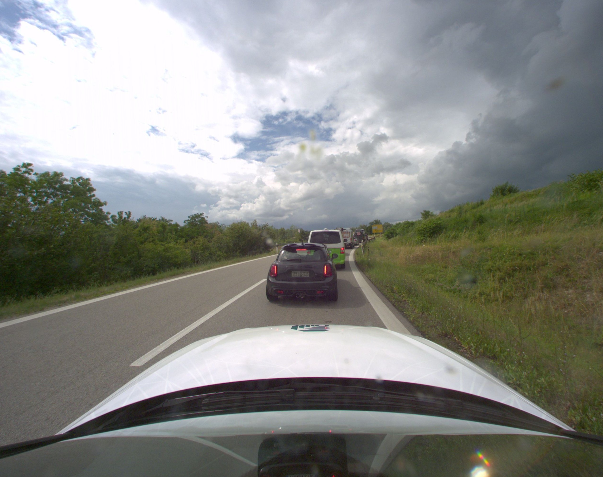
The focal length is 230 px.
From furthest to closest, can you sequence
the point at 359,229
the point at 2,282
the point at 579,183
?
the point at 359,229, the point at 579,183, the point at 2,282

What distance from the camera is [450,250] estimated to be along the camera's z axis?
11.1 meters

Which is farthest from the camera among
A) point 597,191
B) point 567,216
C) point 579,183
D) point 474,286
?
point 579,183

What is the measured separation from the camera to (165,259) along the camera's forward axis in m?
16.7

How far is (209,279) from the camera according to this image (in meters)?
9.00

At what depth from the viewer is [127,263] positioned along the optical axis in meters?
14.1

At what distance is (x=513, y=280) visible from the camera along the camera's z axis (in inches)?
262

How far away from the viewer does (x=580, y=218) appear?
35.9ft

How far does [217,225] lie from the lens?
78016 mm

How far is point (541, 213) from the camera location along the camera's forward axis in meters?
13.6

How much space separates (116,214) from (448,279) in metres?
25.0

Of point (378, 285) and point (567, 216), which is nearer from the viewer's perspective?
point (378, 285)

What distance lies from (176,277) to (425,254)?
12.6 meters

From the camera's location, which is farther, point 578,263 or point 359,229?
point 359,229

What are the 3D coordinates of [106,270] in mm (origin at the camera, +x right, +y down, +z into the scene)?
(-10717, 1749, 12964)

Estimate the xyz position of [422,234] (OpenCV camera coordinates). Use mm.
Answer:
(12764, -455, 24046)

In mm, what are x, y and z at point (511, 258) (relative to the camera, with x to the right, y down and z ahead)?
(6950, 664, 7444)

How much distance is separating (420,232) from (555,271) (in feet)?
63.2

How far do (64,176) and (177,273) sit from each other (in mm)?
14557

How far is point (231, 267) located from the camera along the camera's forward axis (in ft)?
42.3

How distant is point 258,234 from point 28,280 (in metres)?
22.2

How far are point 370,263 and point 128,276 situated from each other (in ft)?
45.1

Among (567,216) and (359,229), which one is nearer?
(567,216)
